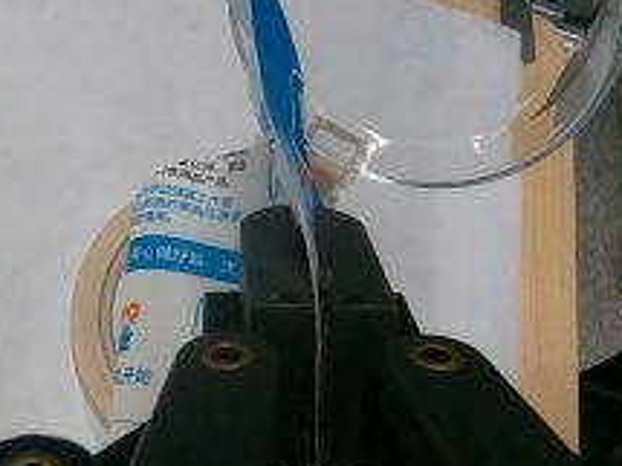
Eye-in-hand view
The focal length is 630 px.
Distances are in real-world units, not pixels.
[INFO] est. distance point 441,256 to point 88,308: 18.7 cm
[INFO] point 571,276 z-depth: 31.8 cm
[INFO] point 88,308 depth value: 14.4 cm
[INFO] point 539,354 camera range: 29.4 cm
